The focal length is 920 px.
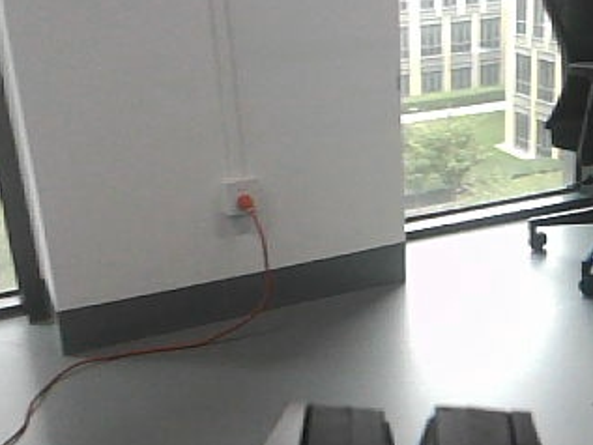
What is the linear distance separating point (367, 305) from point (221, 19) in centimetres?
83.5

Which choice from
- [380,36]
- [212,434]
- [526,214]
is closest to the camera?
[212,434]

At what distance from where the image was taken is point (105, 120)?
2.221m

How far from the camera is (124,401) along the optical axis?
212.8 cm

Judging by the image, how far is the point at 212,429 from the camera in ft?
6.507

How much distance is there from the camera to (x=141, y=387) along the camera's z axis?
2.177 meters

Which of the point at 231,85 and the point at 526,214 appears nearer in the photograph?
the point at 231,85

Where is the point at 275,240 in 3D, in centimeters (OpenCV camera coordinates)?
(-5.5, 4.9, 250.0)

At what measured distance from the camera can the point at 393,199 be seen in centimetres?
259.9

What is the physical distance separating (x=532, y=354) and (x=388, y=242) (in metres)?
0.608

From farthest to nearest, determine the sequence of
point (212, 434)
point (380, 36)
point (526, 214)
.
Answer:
point (526, 214)
point (380, 36)
point (212, 434)

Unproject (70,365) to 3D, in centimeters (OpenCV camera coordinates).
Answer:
(-54.7, 35.0, 229.9)

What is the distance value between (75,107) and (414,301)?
39.44 inches

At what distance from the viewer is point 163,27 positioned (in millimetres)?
2201

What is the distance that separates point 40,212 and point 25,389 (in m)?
0.418

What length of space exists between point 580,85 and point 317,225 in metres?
0.783

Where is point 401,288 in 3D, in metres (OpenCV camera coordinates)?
(0.294, 0.188, 2.589)

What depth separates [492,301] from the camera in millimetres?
2426

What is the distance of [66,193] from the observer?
2252mm

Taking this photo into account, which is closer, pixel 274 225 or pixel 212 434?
pixel 212 434

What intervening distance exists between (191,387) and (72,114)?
682 mm

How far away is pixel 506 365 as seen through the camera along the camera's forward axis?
2.119m
